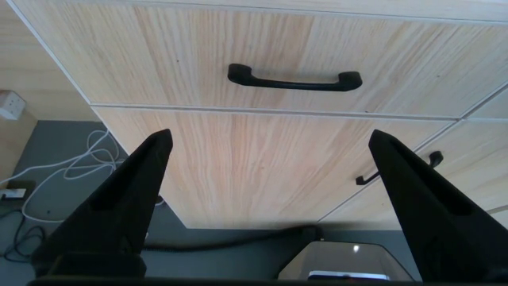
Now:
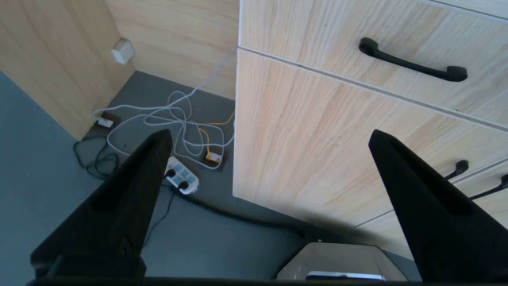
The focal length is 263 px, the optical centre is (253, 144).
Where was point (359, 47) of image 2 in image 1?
[229, 78]
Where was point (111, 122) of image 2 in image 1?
[23, 190]
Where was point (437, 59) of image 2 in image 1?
[324, 68]
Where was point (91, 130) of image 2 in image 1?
[1, 207]
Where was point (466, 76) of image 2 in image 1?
[361, 82]
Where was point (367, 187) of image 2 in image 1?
[313, 191]
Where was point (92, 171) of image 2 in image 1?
[13, 256]
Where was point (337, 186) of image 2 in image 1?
[283, 197]
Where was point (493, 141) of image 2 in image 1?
[413, 130]
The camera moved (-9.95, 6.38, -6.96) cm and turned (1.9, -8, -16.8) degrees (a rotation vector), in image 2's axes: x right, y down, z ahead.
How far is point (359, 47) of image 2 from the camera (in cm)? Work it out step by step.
In image 1: (229, 78)
Lens distortion: small
Corrected for the turn = (229, 78) rotated by (-1.9, 8, 16.8) degrees = (284, 88)
Disparity in x = 284 − 359 = -75 px
Pixels from centre = 284 − 253 = 31 px
Depth = (focal length × move right − pixels from centre × move ahead) / disparity = (263 × (-9.95) − 31 × (-6.96)) / (-75) = (-2616.85 − (-215.76)) / (-75) = -2401.09 / (-75) = 32.0 cm
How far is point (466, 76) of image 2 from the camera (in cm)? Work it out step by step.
In image 1: (361, 82)
Lens distortion: small
Corrected for the turn = (361, 82) rotated by (-1.9, 8, 16.8) degrees = (419, 128)
Disparity in y = 128 − 76 = 52 px
Pixels from centre = 128 − 144 = -16 px
Depth = (focal length × move down − pixels from centre × move ahead) / disparity = (263 × 6.38 − (-16) × (-6.96)) / 52 = (1677.94 − 111.36) / 52 = 1566.58 / 52 = 30.1 cm
